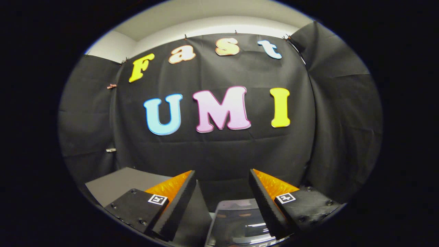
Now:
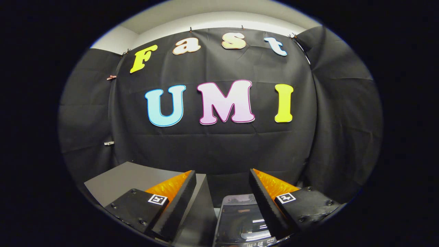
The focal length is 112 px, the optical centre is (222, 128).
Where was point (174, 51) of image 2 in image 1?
[170, 60]
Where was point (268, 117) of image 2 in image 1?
[264, 122]
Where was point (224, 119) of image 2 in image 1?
[220, 126]
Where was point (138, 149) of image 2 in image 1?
[139, 156]
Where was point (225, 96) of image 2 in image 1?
[220, 103]
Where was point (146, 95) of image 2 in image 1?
[145, 104]
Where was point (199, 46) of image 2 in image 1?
[193, 54]
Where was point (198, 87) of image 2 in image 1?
[194, 96]
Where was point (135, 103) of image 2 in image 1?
[134, 112]
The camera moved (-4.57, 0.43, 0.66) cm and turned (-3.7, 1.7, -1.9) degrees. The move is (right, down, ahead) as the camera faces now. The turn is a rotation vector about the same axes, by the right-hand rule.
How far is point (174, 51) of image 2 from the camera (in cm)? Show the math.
In image 1: (170, 60)
Lens distortion: too large to triangulate
Depth by eye: about 64.7 cm
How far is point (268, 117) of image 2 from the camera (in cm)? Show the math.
In image 1: (264, 122)
Lens distortion: small
Corrected for the turn = (264, 122) rotated by (3.7, -1.7, 1.9) degrees = (261, 116)
Disparity in x = 261 - 268 = -7 px, too small to triangulate
Depth by eye: about 69.6 cm
